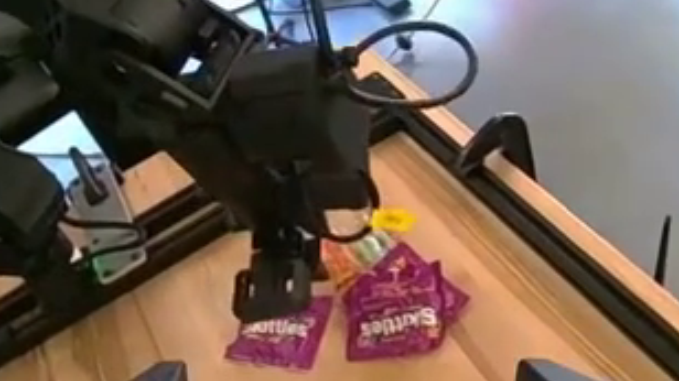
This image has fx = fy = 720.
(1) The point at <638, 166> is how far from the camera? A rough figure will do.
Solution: 179 centimeters
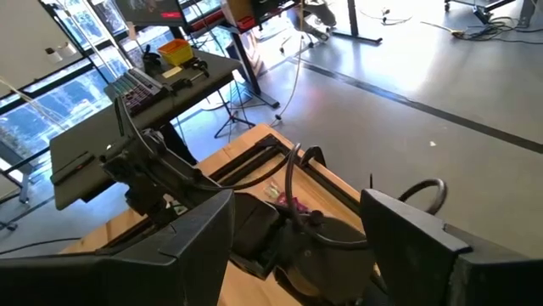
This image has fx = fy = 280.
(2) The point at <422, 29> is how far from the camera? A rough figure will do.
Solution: 293 centimeters
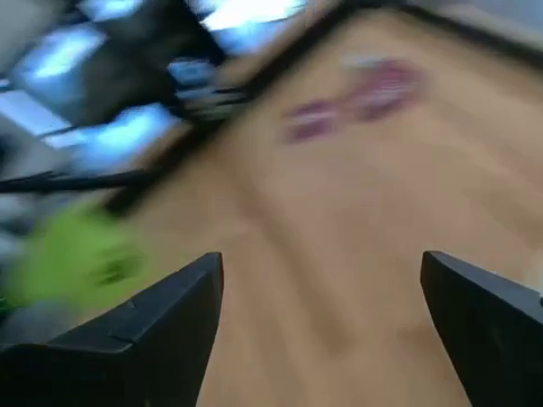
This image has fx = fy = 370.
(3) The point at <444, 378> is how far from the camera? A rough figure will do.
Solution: 28 centimeters
